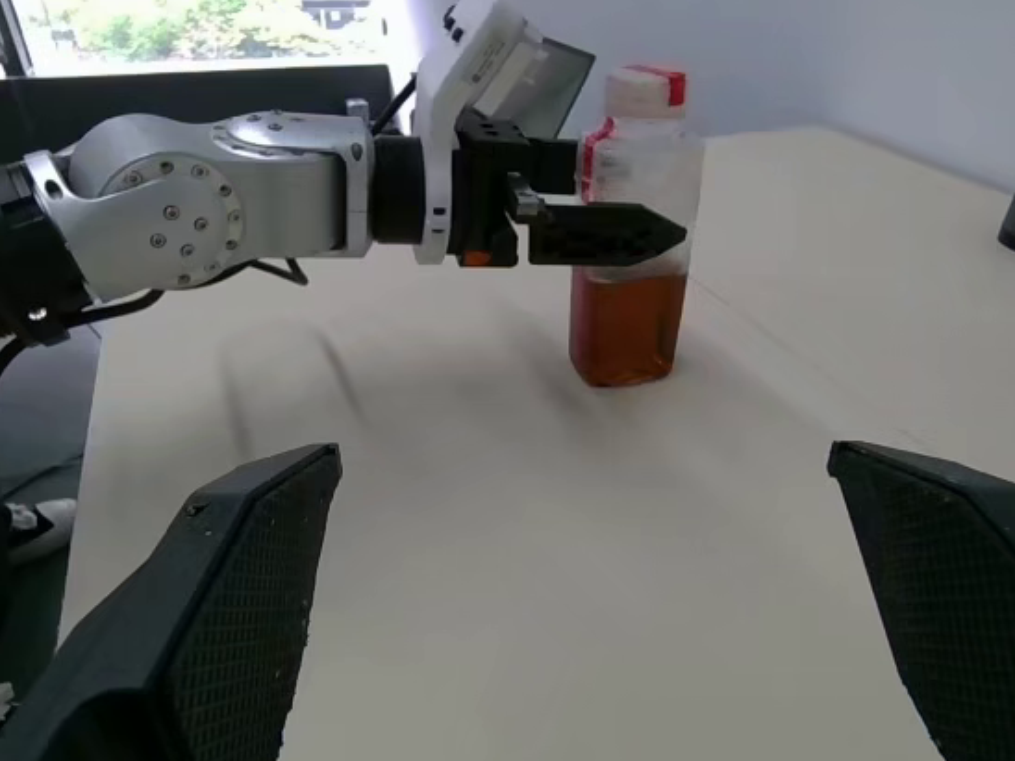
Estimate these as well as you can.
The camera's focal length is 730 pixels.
the white cap breadth (centimeters) = 2.3
depth of the white cap (centimeters) = 32.4
object length the white cap (centimeters) = 3.5
the white cap at (639,91) ↔ the bottle at (643,158) distance (centimeters) = 2.9
